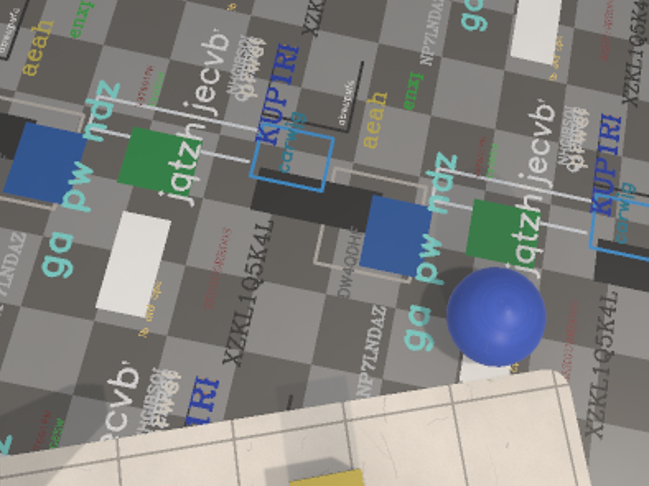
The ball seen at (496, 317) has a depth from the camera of 0.37 m.
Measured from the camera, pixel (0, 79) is 0.43 m away.
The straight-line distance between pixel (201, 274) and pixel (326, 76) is 0.11 m.
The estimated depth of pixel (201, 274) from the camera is 0.41 m.
